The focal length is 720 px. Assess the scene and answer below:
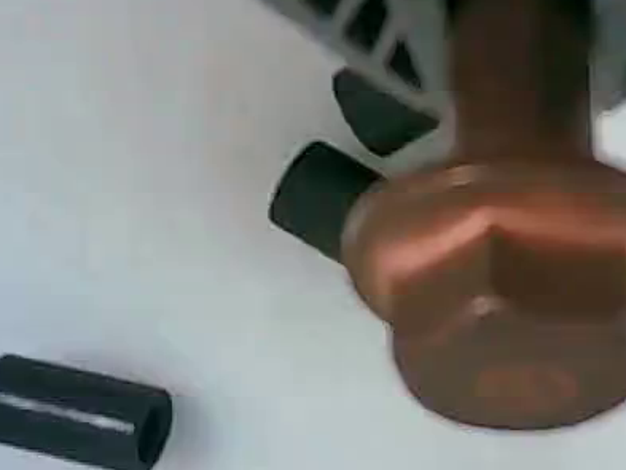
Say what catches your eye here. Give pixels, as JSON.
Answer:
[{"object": "copper-coloured flange-head metal bolt", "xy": [518, 284]}]

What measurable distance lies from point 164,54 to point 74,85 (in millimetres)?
35

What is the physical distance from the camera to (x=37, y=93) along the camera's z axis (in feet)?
0.854

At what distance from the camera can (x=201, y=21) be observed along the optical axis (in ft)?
0.901

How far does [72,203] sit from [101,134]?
0.089ft

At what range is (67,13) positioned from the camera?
26.5 centimetres

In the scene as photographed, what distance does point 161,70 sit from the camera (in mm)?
270

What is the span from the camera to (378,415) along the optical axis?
275 mm

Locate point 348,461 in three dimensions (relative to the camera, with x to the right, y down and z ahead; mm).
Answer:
(13, 84, 270)

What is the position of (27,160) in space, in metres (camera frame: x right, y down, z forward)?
(-0.101, -0.026, 0.257)

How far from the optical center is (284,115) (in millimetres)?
278

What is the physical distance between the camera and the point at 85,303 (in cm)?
25.6

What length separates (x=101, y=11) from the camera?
267 mm

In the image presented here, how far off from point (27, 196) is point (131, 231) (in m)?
0.037

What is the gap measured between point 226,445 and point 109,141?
118mm
